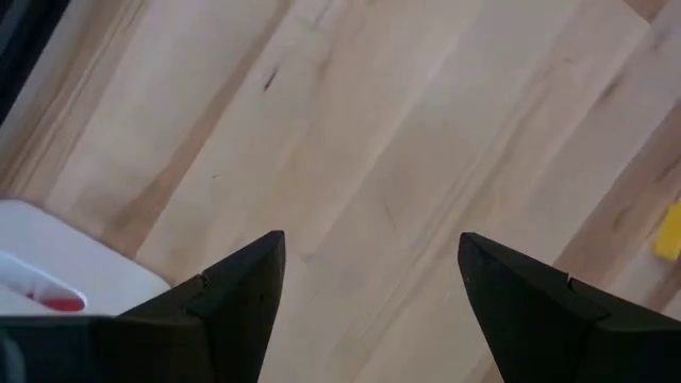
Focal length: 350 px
pixel (109,111) depth:
19.4 centimetres
pixel (475,30) depth:
20.1 centimetres
pixel (348,321) depth:
22.6 centimetres
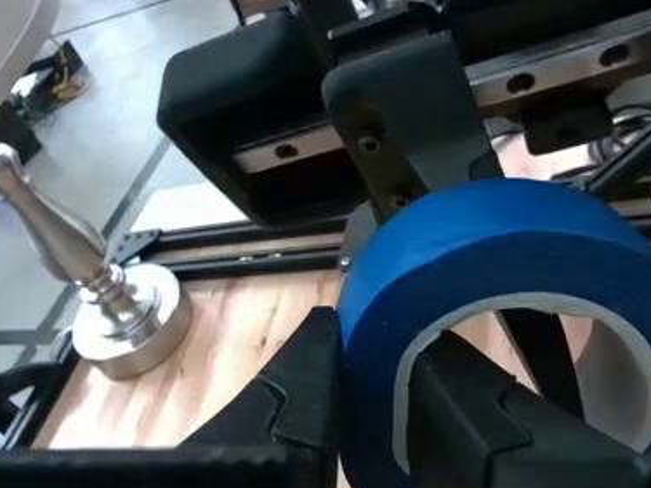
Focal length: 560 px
pixel (148,92) depth:
267.8 centimetres
pixel (35,118) depth:
287.2 centimetres
pixel (11,322) depth:
187.9 centimetres
